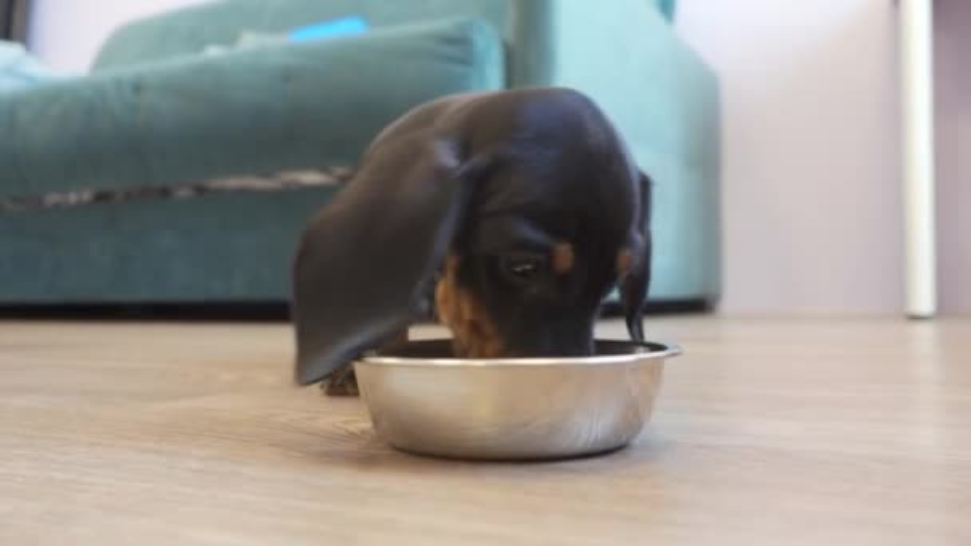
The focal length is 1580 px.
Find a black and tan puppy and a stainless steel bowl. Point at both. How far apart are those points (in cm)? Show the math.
Black and tan puppy: at (478, 232), depth ~ 75.5 cm
Stainless steel bowl: at (511, 401), depth ~ 66.6 cm
Offset across the image ~ 7.5 cm
Depth offset = 75.5 - 66.6 = 8.9 cm
Total distance = sqrt(offset across the image**2 + depth offset**2) = sqrt(7.5**2 + 8.9**2) = 11.6 cm
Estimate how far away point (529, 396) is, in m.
0.665
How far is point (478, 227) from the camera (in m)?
0.755
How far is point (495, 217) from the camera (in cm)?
74.9
